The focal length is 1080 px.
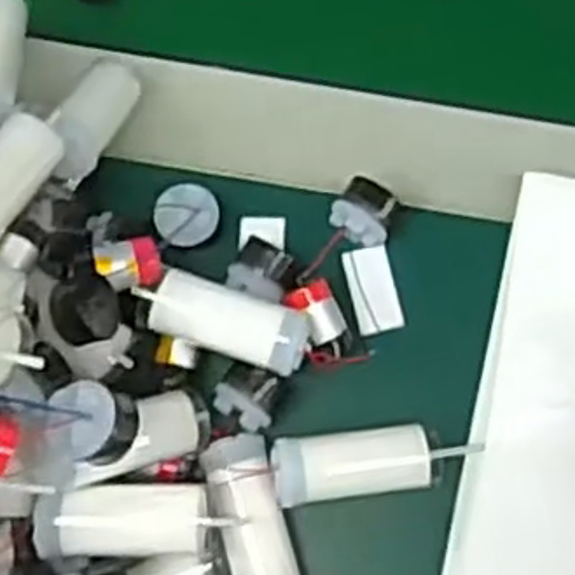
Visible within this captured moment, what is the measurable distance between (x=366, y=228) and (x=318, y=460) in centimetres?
7.9

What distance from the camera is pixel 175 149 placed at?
0.39 m

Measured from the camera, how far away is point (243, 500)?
0.34m

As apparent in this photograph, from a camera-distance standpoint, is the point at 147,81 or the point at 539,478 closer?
the point at 539,478

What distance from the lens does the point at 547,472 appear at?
0.35 meters

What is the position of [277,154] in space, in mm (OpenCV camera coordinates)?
(-4, -48, 392)

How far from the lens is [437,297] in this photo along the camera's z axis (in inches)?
14.71

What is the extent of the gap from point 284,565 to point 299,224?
0.378 feet

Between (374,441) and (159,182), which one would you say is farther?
(159,182)

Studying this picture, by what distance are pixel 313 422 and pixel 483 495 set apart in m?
0.06

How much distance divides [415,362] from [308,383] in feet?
0.12

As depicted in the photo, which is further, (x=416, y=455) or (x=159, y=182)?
(x=159, y=182)

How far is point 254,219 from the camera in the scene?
0.39 metres

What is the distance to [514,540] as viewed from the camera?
13.73 inches

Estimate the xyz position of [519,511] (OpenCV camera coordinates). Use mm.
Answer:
(75, 72, 350)

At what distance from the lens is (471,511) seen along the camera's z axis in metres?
0.35

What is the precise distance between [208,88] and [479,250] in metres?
0.11

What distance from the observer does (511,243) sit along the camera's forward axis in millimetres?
369

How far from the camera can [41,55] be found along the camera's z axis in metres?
0.41

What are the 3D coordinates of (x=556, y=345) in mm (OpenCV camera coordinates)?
(91, 20, 361)

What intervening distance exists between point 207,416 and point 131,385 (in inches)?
1.02
